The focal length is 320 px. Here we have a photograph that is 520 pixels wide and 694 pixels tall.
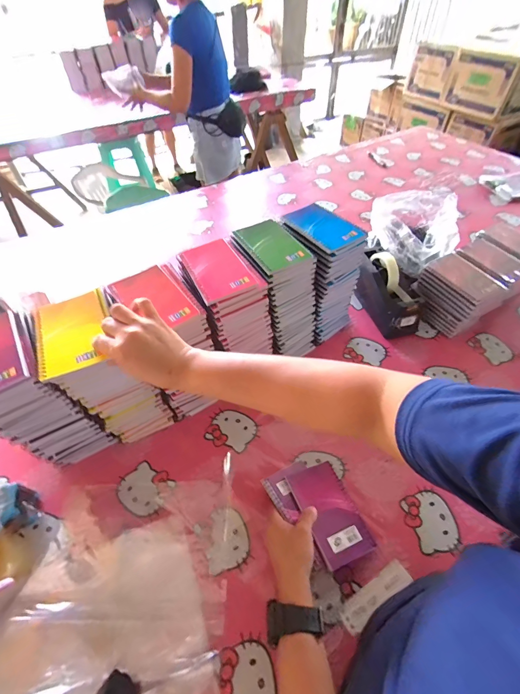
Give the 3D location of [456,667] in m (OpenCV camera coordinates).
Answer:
(0.116, 0.189, 0.190)

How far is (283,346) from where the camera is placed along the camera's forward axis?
1.999 feet

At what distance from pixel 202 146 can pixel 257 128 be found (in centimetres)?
69.3

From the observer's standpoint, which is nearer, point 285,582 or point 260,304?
point 285,582

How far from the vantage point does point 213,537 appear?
464 mm

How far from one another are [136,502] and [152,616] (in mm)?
144

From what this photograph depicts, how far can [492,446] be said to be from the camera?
0.21m

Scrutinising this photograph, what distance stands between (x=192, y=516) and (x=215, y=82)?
5.728 ft

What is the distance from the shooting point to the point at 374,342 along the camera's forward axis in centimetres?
68.4

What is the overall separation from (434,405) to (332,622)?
33.8cm

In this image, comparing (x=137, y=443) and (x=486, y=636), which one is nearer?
(x=486, y=636)

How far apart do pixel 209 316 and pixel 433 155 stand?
1325 mm

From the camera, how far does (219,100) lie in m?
1.51

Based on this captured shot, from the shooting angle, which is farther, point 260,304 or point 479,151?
point 479,151

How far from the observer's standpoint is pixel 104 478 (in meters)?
0.52

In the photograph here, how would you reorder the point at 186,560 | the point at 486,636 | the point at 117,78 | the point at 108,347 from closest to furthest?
the point at 486,636, the point at 108,347, the point at 186,560, the point at 117,78

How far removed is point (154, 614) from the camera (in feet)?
1.34

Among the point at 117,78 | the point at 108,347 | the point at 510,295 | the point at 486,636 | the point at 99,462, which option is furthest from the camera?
the point at 117,78

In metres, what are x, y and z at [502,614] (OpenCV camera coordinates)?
(0.140, 0.154, 0.186)

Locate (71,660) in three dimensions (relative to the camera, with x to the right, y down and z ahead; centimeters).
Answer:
(-22.0, 36.4, 37.6)

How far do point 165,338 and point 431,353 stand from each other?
1.758 feet

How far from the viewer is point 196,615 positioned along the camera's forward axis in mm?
408

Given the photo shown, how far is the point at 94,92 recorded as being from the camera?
199.3 cm
